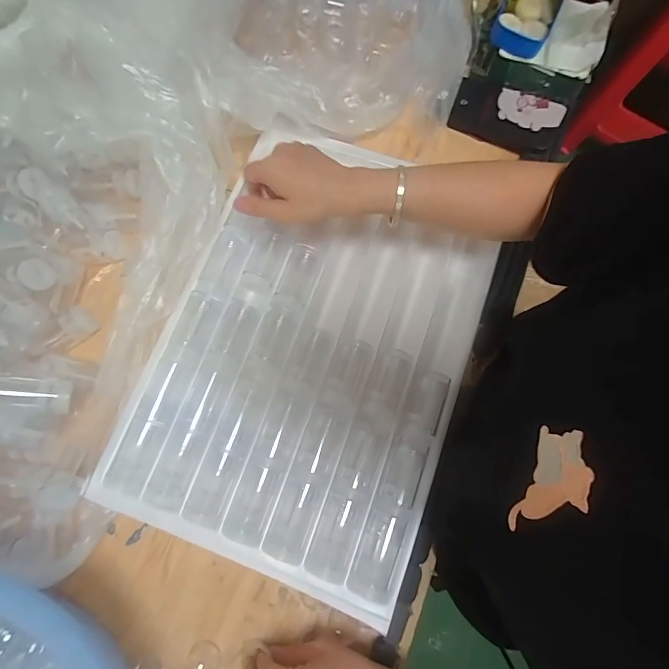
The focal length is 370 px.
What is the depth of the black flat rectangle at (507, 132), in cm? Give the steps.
Opposite edges: (454, 102), (561, 135)
Actual span ≈ 15.0 cm
Span in pixels = √((561 - 454)² + (135 - 102)²) = 112 px
Distance = focal length · actual span / span in pixels = 370 · 15.0 / 112 = 49.6 cm
